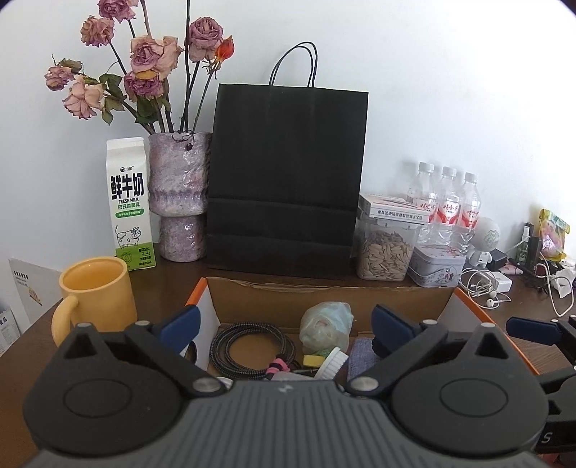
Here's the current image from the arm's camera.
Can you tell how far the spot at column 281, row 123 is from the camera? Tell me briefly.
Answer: I'd estimate 40.3 cm.
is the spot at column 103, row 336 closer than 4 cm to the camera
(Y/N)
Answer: N.
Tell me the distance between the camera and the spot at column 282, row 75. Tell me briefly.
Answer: 45.3 cm, roughly.
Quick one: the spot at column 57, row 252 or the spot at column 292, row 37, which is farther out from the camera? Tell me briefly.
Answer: The spot at column 57, row 252 is more distant.
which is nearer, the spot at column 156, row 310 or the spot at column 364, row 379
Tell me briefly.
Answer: The spot at column 364, row 379 sits closer.
